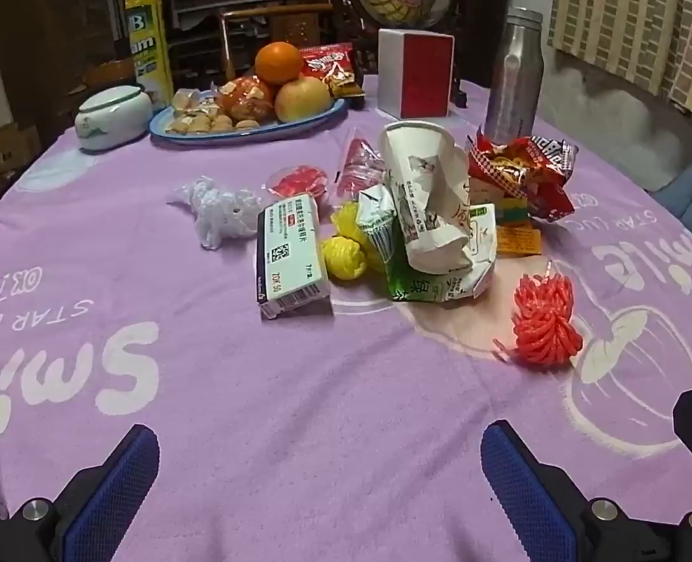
the depth at the spot at pixel [188, 62]? (Unit: meters) Just the number.
3.155

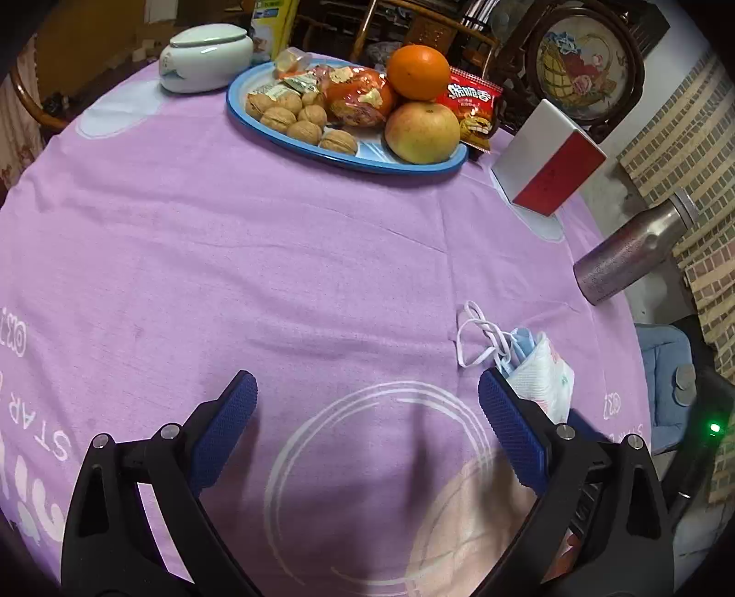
the depth at the spot at pixel [579, 242]? (Unit: meters) Just the number.
0.372

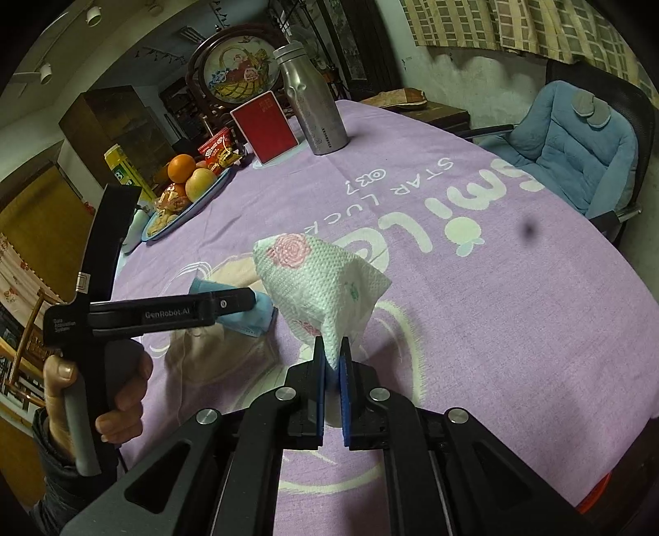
the depth at the spot at pixel [136, 172]? (Unit: meters) Just the number.
0.540

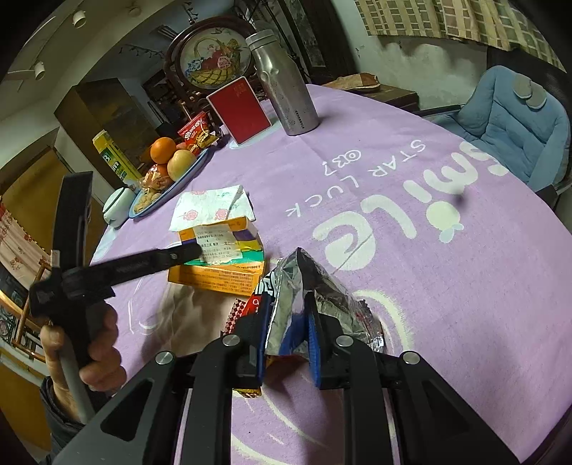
the depth at the spot at pixel [432, 176]? (Unit: meters) Just the number.
0.185

